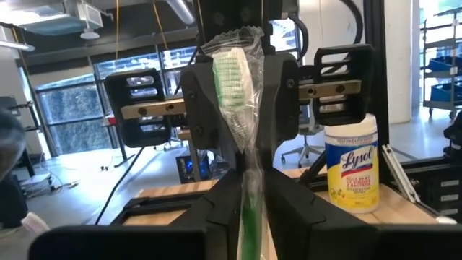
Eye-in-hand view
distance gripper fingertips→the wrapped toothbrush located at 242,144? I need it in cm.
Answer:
1.7
